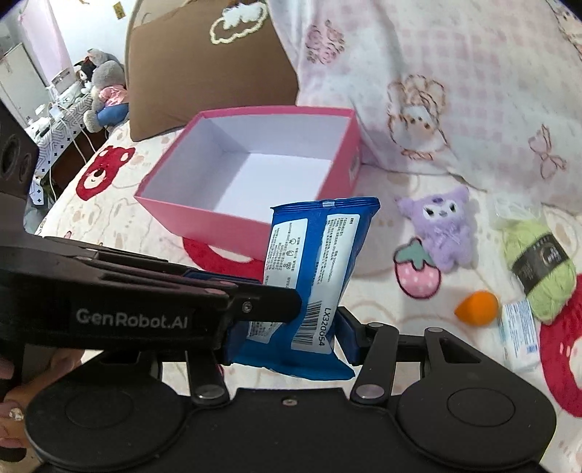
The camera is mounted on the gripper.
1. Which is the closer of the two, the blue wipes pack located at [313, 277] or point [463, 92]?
blue wipes pack located at [313, 277]
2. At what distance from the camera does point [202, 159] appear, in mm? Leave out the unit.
472
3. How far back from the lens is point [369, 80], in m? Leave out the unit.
0.32
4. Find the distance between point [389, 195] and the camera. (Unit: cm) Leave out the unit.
37
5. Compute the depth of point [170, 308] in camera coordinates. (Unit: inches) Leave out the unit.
3
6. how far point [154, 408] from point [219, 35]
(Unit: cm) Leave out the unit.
63
